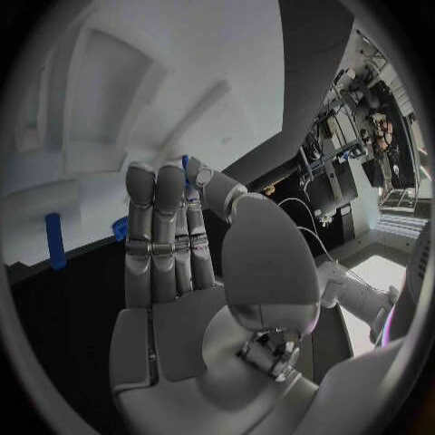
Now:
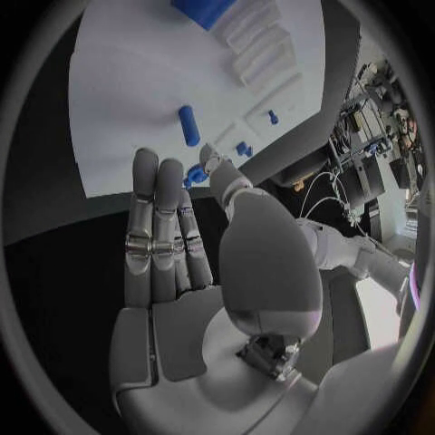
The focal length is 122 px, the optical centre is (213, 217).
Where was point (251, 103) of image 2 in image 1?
[145, 156]
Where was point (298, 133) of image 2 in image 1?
[254, 156]
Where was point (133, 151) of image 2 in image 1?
[42, 239]
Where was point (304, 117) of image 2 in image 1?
[257, 141]
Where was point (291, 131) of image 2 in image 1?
[242, 158]
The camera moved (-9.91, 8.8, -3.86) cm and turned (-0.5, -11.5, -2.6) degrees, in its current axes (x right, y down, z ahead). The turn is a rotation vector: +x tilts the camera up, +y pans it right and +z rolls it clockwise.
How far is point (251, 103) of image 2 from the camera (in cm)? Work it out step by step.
Same point in image 1: (145, 156)
Lens distortion: too large to triangulate
Estimated depth ≈ 15.0 cm
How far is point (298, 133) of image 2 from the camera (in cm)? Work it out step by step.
Same point in image 1: (254, 156)
Lens distortion: too large to triangulate
Estimated depth ≈ 27.9 cm
